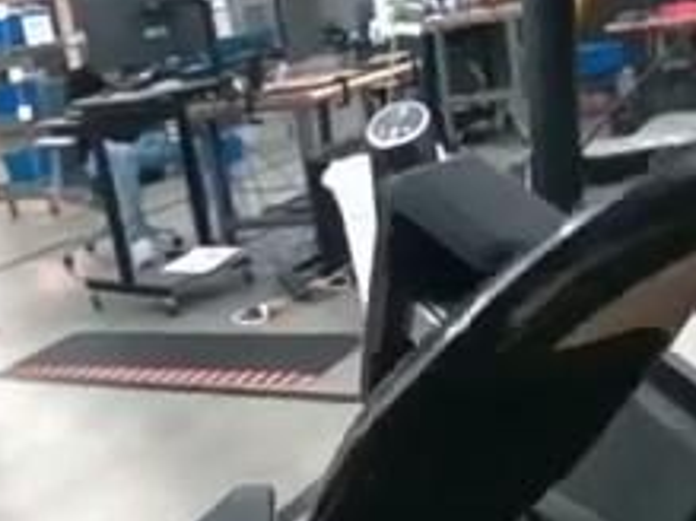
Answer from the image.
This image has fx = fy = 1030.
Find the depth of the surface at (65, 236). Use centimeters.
Approximately 555.9 cm

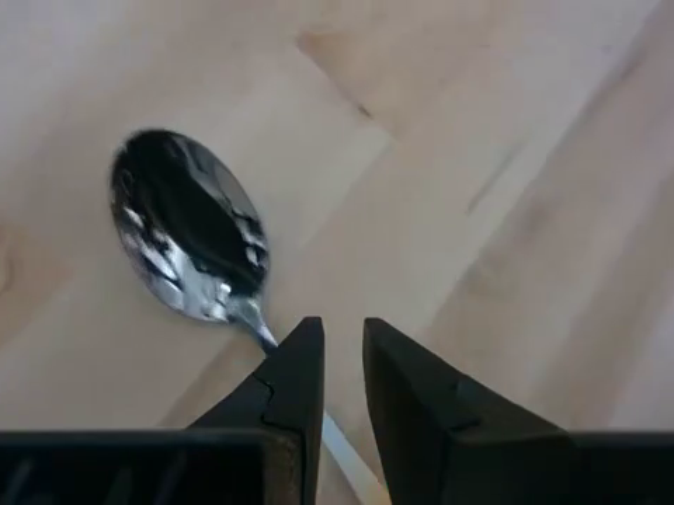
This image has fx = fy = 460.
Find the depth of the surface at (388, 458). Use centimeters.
Approximately 8.6 cm

